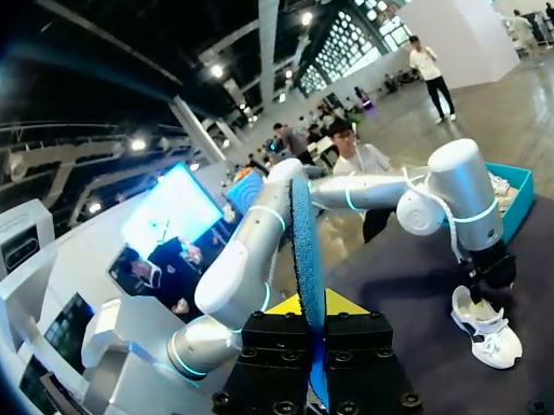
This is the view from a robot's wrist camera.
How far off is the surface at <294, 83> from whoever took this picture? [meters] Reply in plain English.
It's about 6.79 m away.
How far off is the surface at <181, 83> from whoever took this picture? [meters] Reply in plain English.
It's about 5.10 m away.
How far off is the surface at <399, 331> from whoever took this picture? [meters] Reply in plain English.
It's about 0.57 m away.
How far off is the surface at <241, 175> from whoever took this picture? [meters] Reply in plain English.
It's about 3.61 m away.
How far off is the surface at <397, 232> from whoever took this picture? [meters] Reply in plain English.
It's about 0.95 m away.
